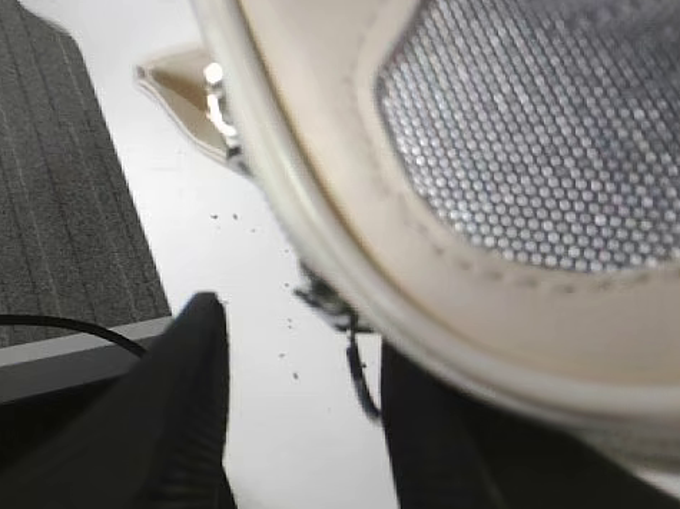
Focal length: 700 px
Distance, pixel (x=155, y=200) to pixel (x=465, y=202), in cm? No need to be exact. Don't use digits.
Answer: twenty-one centimetres
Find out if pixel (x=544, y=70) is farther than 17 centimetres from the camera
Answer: no
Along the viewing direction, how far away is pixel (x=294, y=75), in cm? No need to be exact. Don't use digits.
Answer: nine centimetres
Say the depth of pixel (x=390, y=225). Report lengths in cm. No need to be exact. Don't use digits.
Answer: eight centimetres
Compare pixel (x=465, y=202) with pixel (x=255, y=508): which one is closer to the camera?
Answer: pixel (x=465, y=202)
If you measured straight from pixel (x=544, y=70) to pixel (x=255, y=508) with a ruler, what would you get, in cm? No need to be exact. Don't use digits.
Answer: eighteen centimetres
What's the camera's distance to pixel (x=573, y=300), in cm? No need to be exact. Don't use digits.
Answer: seven centimetres
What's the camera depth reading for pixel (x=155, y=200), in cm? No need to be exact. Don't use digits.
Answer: twenty-seven centimetres
